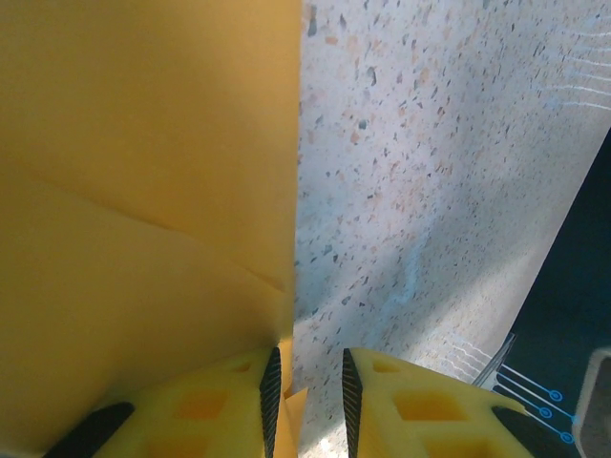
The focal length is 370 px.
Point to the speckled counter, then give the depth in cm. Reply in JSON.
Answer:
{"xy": [410, 191], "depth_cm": 11.8}

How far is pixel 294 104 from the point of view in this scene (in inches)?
2.69

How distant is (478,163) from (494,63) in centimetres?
4.2

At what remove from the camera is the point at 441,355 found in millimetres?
257

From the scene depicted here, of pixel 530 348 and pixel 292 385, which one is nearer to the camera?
pixel 292 385

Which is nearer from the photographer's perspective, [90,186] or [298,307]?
[90,186]

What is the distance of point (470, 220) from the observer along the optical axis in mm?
178

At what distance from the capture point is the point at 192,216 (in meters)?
0.062

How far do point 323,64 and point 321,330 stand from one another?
75mm

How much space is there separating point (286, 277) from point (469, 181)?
104 millimetres

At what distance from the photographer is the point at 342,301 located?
114mm

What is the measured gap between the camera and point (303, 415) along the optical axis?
12.3 cm

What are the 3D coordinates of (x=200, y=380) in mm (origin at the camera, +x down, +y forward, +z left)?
(30, 72, 20)

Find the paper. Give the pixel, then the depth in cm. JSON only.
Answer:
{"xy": [142, 191], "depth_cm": 5.4}

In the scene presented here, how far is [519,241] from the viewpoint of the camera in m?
0.303

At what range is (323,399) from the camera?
13.4cm

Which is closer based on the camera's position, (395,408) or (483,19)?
(395,408)

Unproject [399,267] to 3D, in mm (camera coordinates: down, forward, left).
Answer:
(14, 136, -34)

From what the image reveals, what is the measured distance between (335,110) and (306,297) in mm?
48
